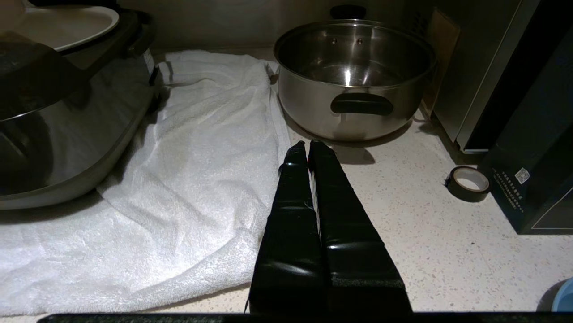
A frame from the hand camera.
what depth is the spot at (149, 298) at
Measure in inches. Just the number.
11.0
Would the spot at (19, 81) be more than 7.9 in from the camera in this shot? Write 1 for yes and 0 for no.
1
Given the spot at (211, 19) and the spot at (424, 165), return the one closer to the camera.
spot at (424, 165)
